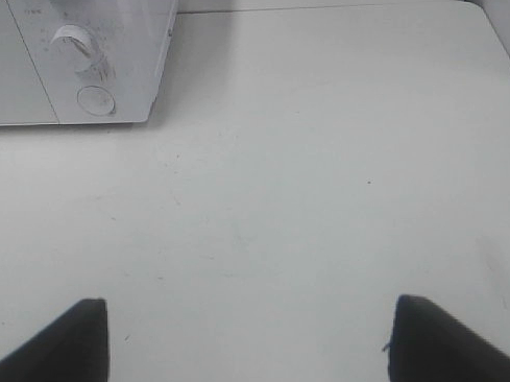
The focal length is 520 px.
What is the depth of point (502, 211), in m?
0.451
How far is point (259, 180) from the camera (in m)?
0.492
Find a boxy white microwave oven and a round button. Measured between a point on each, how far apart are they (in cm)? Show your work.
Boxy white microwave oven: pixel (21, 46), depth ≈ 47.1 cm
Round button: pixel (95, 99), depth ≈ 51.3 cm
Gap in the image plane ≈ 6.6 cm
Depth gap = 51.3 - 47.1 = 4.2 cm
Total distance = √(gap in the image plane² + depth gap²) = √(6.6² + 4.2²) = 7.8 cm
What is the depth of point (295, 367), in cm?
36.9
